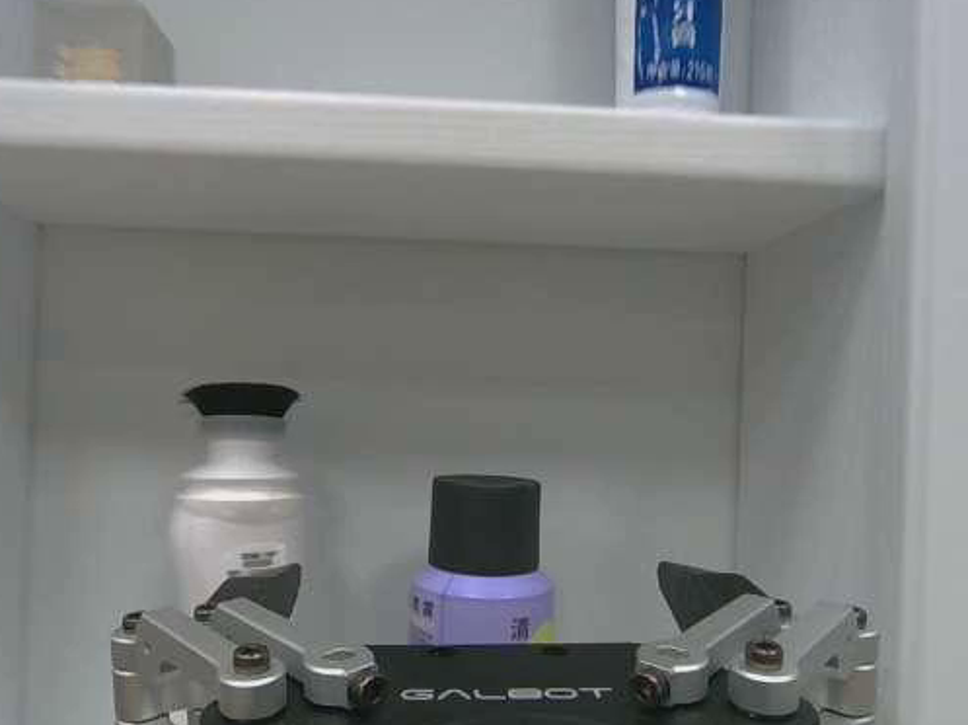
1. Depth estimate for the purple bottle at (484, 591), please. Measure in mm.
roughly 215 millimeters
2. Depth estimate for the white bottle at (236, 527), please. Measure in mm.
roughly 217 millimeters
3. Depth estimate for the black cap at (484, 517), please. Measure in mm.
roughly 219 millimeters
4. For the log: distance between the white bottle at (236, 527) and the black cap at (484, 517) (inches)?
roughly 2.8 inches
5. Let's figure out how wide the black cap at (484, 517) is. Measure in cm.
roughly 3.1 centimeters
